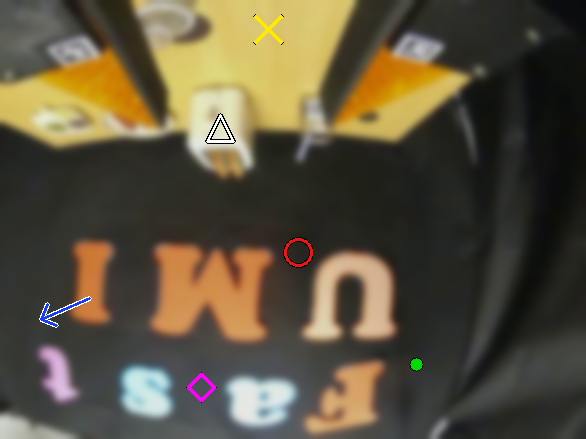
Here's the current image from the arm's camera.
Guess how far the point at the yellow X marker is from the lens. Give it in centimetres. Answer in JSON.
{"answer_cm": 40.0}
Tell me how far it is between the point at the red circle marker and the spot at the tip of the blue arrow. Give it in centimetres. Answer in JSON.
{"answer_cm": 100.6}
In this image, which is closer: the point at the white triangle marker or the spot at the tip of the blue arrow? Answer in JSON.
{"answer": "point at the white triangle marker"}
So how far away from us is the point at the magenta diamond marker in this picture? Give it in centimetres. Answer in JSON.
{"answer_cm": 84.4}
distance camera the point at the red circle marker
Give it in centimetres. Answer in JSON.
{"answer_cm": 88.8}
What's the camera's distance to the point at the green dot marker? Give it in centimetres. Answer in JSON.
{"answer_cm": 90.4}
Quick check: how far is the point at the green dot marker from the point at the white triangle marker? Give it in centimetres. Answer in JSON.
{"answer_cm": 103.0}
